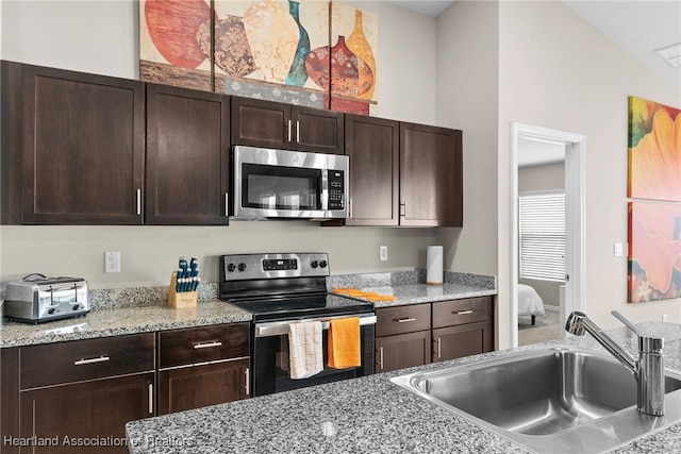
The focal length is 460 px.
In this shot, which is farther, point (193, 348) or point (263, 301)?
point (263, 301)

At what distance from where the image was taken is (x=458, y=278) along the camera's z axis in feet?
11.9

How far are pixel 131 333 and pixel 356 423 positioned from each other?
1.45 m

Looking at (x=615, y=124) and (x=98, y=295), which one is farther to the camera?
(x=615, y=124)

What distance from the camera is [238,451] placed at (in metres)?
0.89

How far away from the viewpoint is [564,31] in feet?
12.2

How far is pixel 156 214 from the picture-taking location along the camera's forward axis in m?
2.45

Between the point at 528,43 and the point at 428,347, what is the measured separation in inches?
93.1

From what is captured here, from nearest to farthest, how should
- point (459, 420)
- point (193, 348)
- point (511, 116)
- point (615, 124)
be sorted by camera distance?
point (459, 420) < point (193, 348) < point (511, 116) < point (615, 124)

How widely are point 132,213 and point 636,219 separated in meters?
4.15

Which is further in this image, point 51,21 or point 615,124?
point 615,124

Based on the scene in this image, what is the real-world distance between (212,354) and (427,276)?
192 cm

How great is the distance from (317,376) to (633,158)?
11.5ft

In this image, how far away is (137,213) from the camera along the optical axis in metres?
2.40

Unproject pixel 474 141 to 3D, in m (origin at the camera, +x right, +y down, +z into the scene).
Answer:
(1.01, -0.65, 3.52)

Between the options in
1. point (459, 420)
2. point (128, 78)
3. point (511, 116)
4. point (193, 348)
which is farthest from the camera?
point (511, 116)

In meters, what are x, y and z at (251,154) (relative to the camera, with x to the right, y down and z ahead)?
(-0.51, -0.41, 2.66)

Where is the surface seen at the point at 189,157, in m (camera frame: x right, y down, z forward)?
(-0.82, -0.38, 2.54)

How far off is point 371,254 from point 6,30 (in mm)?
2586

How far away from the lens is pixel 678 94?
4.58 m

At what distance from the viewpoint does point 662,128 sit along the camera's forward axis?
4398mm

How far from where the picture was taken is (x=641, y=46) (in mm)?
4043

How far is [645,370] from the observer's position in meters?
1.15
